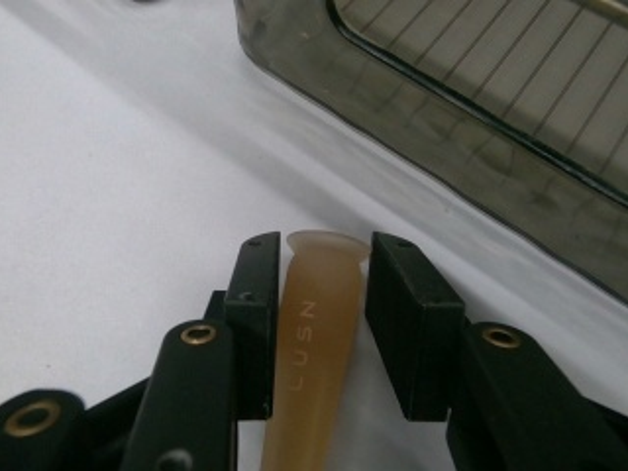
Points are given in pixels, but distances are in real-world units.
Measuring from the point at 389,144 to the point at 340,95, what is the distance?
19 millimetres

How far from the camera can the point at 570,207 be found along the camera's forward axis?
0.099 m

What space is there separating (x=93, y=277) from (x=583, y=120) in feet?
0.489

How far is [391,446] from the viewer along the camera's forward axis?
0.331 ft

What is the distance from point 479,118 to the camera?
9.6 centimetres

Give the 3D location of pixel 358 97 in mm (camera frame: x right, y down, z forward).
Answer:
(11, -37, 114)

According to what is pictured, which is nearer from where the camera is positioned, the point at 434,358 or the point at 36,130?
the point at 434,358

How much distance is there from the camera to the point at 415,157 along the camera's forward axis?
0.396 ft

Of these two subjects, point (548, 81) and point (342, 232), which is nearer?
point (342, 232)

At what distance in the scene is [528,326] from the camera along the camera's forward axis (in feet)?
0.370

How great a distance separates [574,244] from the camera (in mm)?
108

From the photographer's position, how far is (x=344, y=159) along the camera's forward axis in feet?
0.415

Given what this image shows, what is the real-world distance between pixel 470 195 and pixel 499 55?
55 millimetres

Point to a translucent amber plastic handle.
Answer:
[311,332]

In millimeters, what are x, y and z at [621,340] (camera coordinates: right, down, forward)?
(77, 26, 113)

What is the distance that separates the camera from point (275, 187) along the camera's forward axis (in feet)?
0.401

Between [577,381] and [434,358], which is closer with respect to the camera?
[434,358]

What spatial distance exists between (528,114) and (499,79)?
0.015 metres
